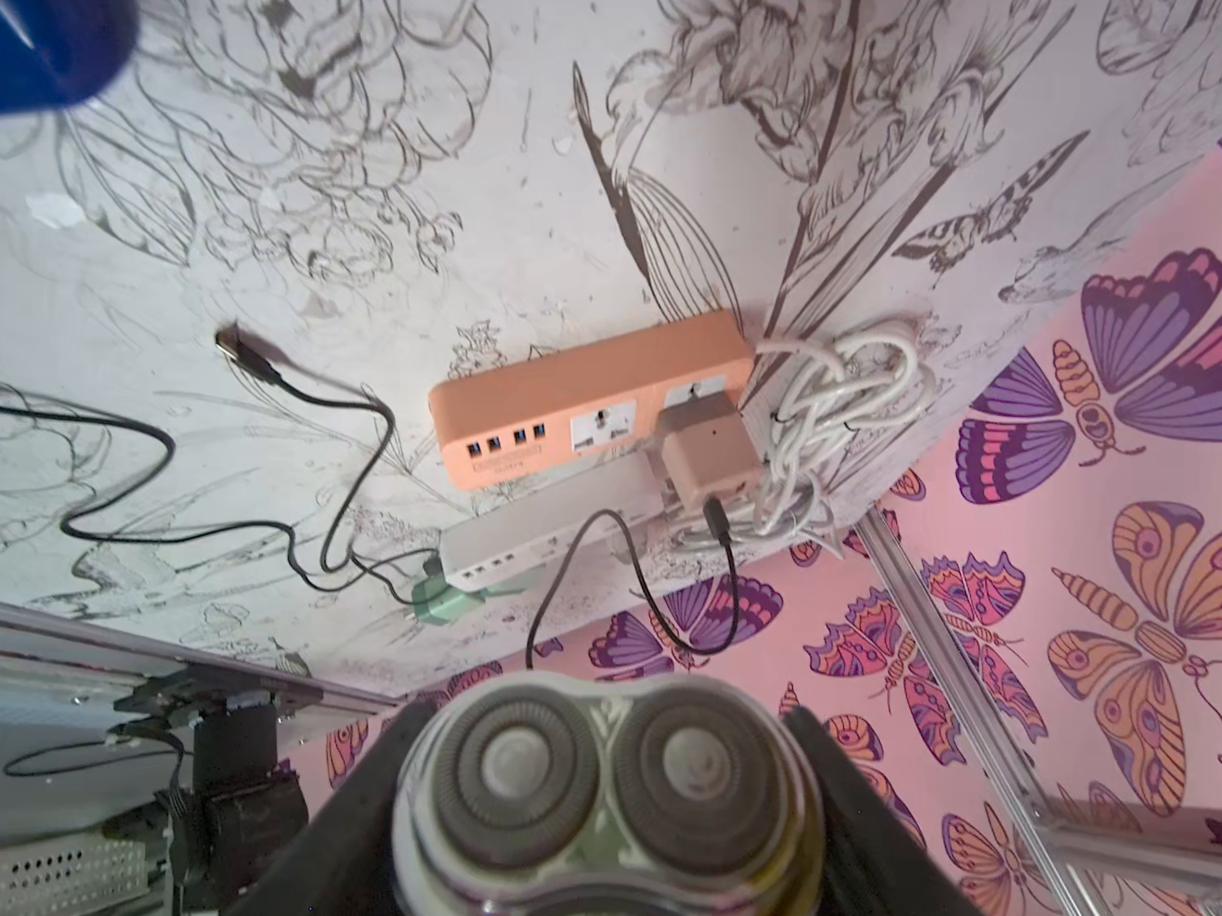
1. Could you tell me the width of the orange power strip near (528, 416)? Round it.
5 centimeters
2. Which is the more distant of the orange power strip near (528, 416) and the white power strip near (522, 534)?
The white power strip
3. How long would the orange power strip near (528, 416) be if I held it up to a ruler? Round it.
15 centimeters
